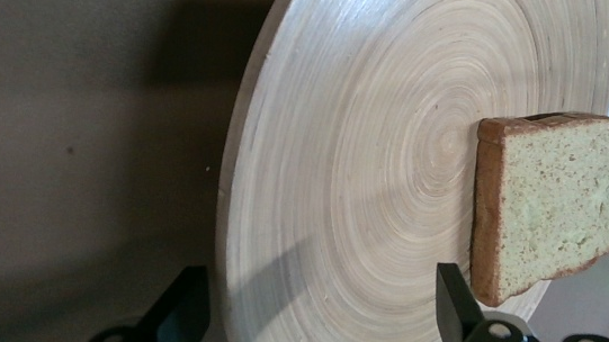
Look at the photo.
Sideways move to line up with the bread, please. right 14.0 cm
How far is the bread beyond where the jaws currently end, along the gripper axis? around 11.2 cm
